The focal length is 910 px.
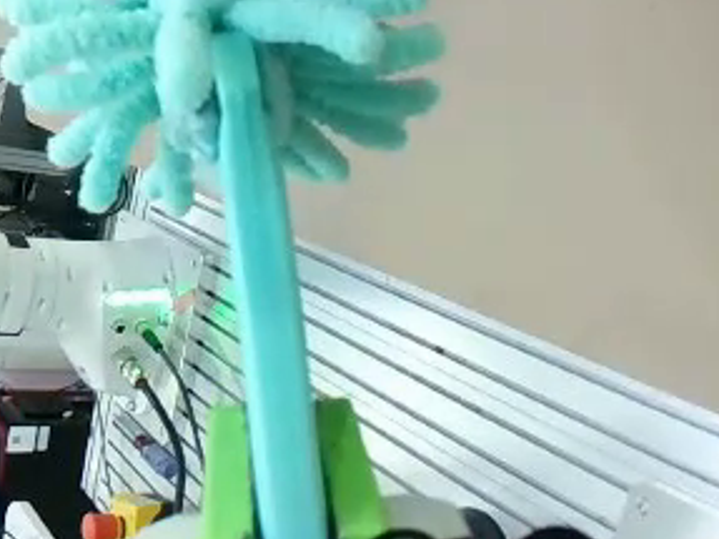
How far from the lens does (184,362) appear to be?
956 millimetres

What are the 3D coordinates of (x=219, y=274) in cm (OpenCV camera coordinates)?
(-14.3, 0.6, 92.7)

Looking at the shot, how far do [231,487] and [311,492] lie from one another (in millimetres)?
12

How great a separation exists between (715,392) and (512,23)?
26.3cm

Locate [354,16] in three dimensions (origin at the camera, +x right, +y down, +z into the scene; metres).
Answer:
(0.000, -0.040, 0.141)

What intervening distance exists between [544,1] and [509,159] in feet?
0.321

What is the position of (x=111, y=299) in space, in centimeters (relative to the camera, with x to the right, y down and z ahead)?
(-25.9, 3.4, 93.4)

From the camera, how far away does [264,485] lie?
121 mm

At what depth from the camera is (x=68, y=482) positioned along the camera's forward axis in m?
2.013

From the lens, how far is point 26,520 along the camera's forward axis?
1.061 m

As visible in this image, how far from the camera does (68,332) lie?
0.943 m

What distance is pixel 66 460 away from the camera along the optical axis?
2004mm

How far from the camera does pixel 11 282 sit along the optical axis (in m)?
0.879

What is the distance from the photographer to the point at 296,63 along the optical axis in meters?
0.157

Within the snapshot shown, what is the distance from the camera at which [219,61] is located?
0.475 feet

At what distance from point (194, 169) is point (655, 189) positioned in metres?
0.342

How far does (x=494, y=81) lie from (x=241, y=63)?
17.35 inches
